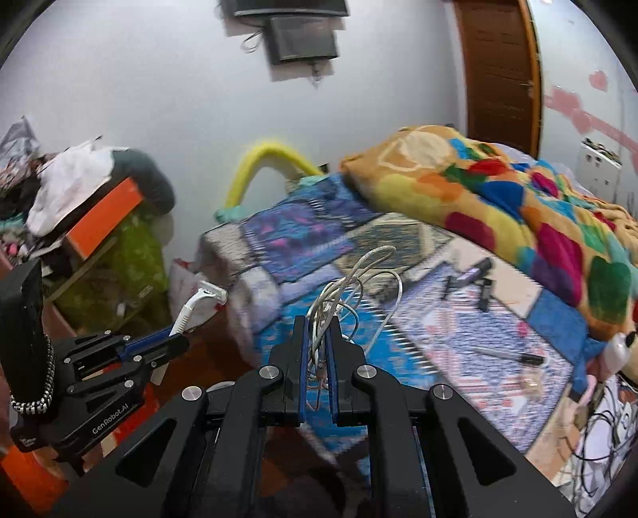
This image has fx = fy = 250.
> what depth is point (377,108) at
Roughly 1.431 m
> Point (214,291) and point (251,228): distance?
Roughly 0.380 m
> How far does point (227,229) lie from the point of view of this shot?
Roughly 0.613 m
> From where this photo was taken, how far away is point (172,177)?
Roughly 0.952 m
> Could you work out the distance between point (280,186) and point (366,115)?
Roughly 0.796 m
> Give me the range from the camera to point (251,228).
Roughly 0.562 m
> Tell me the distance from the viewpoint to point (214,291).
Roughly 0.202 m
